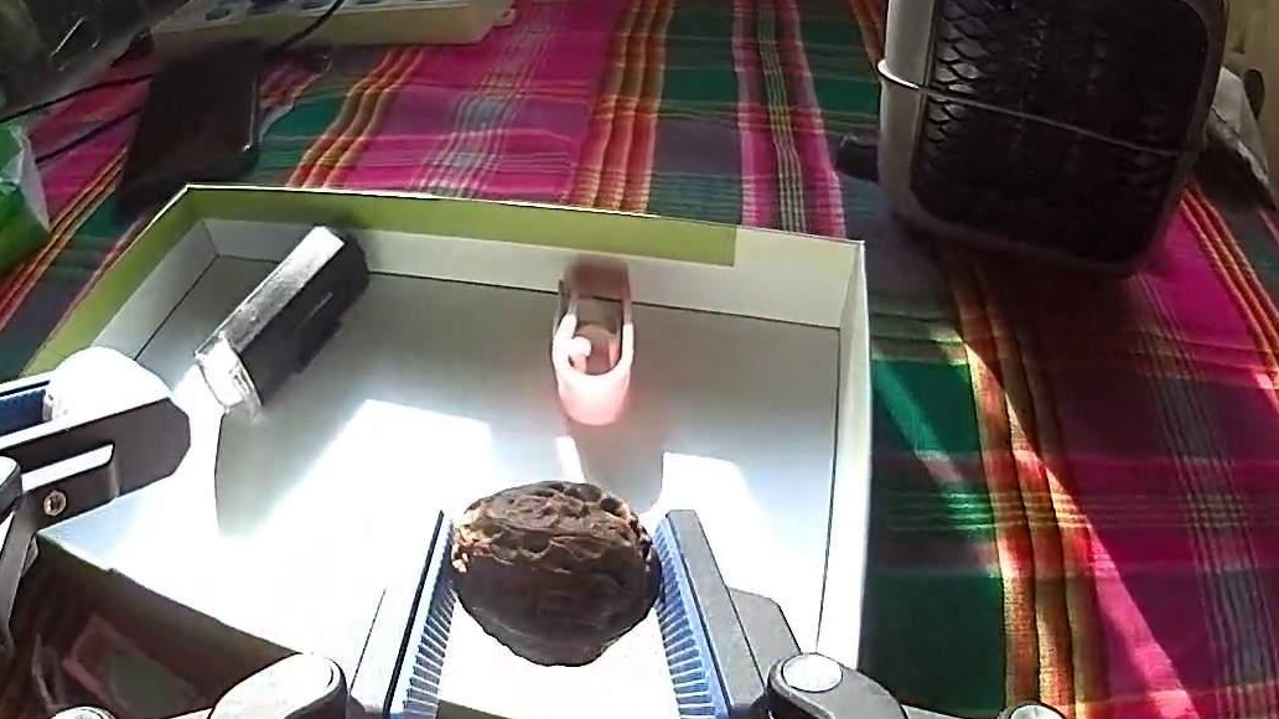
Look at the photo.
Operator: For the wrinkled brown walnut and the pink translucent clip to be equally far from the camera by moving only the wrinkled brown walnut, should the wrinkled brown walnut go toward the camera or away from the camera?
Robot: away from the camera
Operator: If the camera's view of one object were obstructed by the other after lining them up, which would be doing the obstructing, the wrinkled brown walnut or the pink translucent clip?
Robot: the wrinkled brown walnut
Operator: Would a gripper nudging the plaid cloth located at (x=1147, y=500) straight to the image's vertical midline push it left or right?
Robot: left
